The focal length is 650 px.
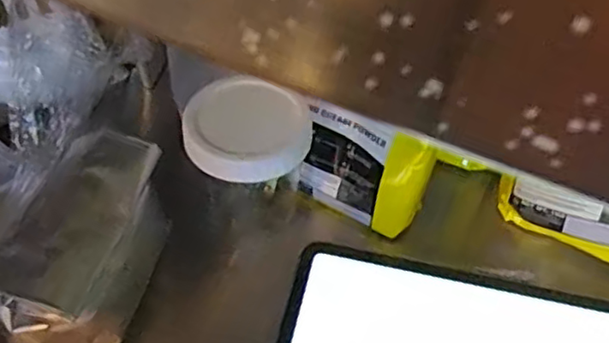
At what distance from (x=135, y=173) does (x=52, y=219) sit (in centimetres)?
5.9

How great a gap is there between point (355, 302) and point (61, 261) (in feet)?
1.159

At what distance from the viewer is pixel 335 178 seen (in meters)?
0.516

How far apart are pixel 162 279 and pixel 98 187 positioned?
0.114m

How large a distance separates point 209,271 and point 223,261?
1.4 centimetres

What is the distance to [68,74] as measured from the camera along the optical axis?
0.448 meters

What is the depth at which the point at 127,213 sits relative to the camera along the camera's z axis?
0.418 meters

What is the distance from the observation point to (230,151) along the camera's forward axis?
1.414 ft

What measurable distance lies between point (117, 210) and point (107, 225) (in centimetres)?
1.2

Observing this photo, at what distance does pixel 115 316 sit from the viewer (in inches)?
16.68

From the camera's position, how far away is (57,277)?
1.258ft

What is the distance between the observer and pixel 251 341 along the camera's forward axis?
55.5cm

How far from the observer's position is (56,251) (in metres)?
0.395

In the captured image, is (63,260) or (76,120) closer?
(63,260)

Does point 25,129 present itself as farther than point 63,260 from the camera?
Yes

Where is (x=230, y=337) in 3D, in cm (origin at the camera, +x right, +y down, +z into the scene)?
(-6.3, 14.2, 54.5)

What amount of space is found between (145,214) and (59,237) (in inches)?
2.29

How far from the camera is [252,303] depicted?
554mm

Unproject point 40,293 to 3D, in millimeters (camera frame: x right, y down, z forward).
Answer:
(-153, 71, 370)

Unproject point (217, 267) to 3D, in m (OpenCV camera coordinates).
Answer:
(-0.072, 0.080, 0.532)
